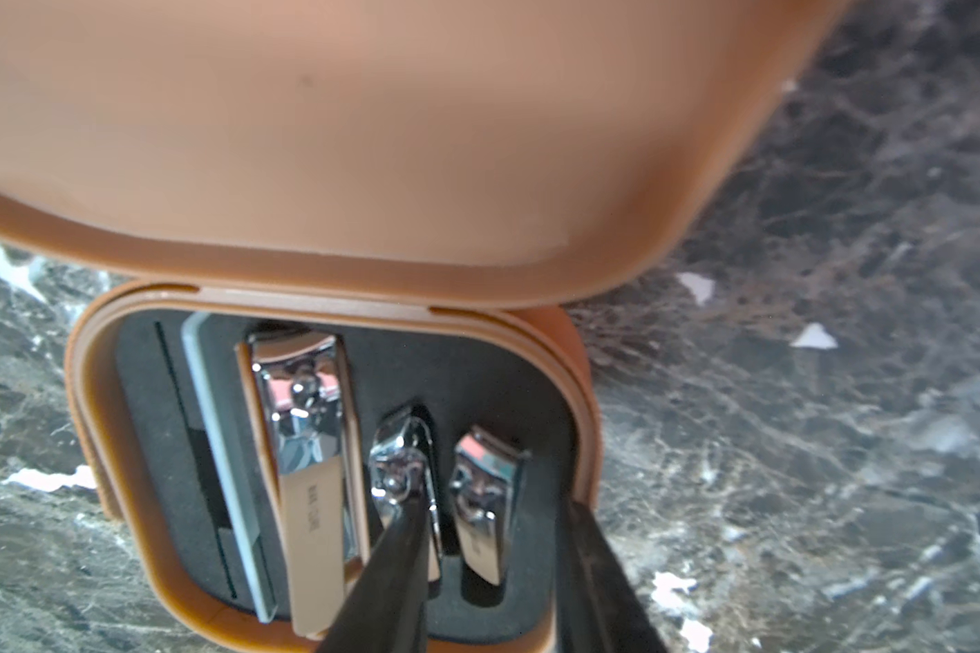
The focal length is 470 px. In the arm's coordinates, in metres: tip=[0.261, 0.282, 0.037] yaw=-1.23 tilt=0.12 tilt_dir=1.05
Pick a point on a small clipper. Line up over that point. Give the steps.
Small clipper: pixel (487, 469)
Going straight down, the gripper lands at: (492, 512)
Gap right in the picture ≈ 0.000 m
Gap up in the picture ≈ 0.011 m
Picture right, in the arm's axes = (cos(yaw), sin(yaw)) = (cos(-1.23), sin(-1.23)) = (0.334, -0.942)
Picture up, in the arm's axes = (-sin(yaw), cos(yaw)) = (0.942, 0.334)
Move = gap right * picture right + gap up * picture up = 0.000 * (0.334, -0.942) + 0.011 * (0.942, 0.334) = (0.010, 0.004) m
Goal = tip + move = (0.261, 0.282) + (0.010, 0.004) = (0.271, 0.286) m
Length of the move = sqrt(0.010^2 + 0.004^2) = 0.011 m
Lined up already (within 0.02 m)? 0.011 < 0.02, so yes
